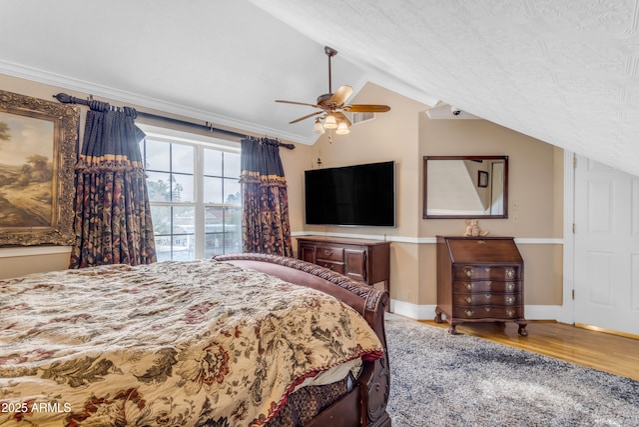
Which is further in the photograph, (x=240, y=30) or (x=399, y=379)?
(x=240, y=30)

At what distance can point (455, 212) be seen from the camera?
346 centimetres

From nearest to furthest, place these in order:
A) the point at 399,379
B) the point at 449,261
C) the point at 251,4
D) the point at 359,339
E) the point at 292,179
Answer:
the point at 359,339
the point at 399,379
the point at 251,4
the point at 449,261
the point at 292,179

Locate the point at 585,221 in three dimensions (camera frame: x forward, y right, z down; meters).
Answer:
(3.17, 2.87, 0.09)

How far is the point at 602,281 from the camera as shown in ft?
10.1

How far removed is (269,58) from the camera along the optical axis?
320 centimetres

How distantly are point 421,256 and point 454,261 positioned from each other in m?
0.55

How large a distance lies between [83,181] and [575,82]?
3432mm

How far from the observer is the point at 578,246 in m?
3.21

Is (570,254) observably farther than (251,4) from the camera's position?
Yes

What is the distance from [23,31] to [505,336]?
4927 millimetres

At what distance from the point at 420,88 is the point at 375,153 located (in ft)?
4.11

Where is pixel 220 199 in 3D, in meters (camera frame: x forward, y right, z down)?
(3.83, -1.30, -0.18)

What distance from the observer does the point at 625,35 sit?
69 cm

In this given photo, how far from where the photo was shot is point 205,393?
823mm

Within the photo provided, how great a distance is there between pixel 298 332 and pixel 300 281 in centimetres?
64

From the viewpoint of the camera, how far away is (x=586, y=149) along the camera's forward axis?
209cm

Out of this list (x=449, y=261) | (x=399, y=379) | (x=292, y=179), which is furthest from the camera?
(x=292, y=179)

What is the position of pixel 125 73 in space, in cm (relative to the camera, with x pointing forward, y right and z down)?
(276, -182, -131)

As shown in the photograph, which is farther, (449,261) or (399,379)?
(449,261)

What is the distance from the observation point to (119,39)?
2516mm

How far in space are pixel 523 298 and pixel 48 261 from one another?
450cm

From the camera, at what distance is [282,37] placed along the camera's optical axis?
9.87 ft
